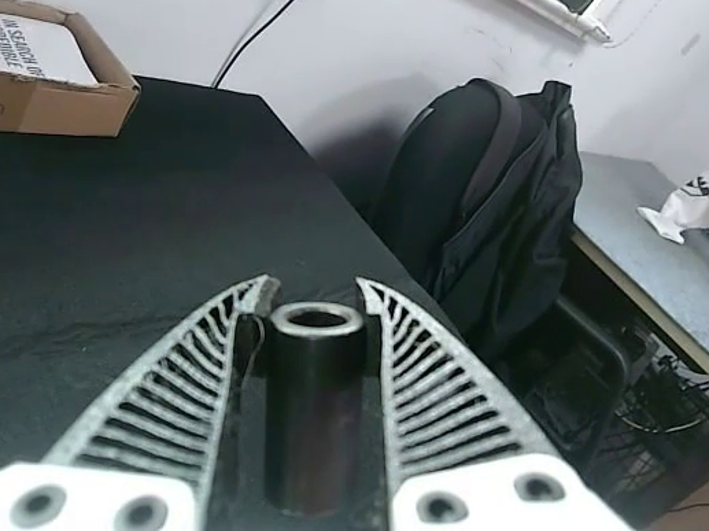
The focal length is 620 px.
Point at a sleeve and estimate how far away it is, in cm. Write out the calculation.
Location: (313, 415)
Edge pixels: (266, 407), (361, 411)
Size in pixels = sqrt((361 - 266)^2 + (411 - 407)^2) = 95 px
Real size ≈ 1.8 cm
Depth = focal length * real size / size in pixels = 620 * 1.8 / 95 = 11.7 cm
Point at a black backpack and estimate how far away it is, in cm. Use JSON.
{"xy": [490, 203], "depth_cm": 94.2}
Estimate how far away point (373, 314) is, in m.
0.121
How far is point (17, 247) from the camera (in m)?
0.389
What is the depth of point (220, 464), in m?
0.087
